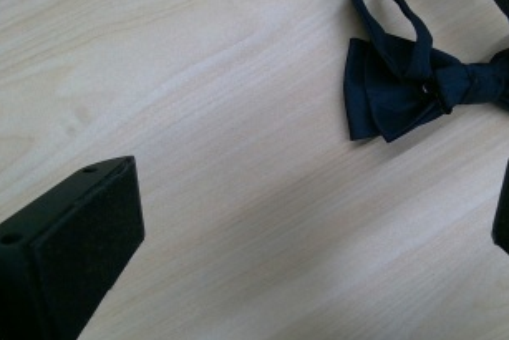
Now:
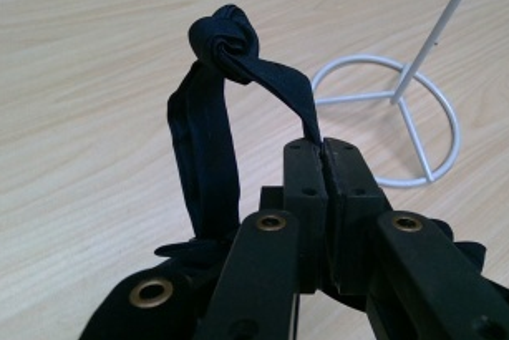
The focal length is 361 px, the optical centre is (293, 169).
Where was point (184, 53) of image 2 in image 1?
out of view
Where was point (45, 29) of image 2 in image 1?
out of view
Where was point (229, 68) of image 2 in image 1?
moved
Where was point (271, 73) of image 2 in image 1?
moved
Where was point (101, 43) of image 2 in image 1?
out of view
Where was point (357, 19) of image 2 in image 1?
out of view
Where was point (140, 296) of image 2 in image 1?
on the gripper
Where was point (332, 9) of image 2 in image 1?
out of view
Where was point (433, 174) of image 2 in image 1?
out of view
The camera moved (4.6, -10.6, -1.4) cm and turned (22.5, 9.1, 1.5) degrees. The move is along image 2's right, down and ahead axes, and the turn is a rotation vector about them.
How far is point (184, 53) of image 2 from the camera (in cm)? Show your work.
Same point in image 1: out of view, so can't triangulate
Estimated depth ≈ 30.9 cm
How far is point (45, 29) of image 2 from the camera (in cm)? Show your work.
Same point in image 1: out of view, so can't triangulate
Estimated depth ≈ 29.6 cm
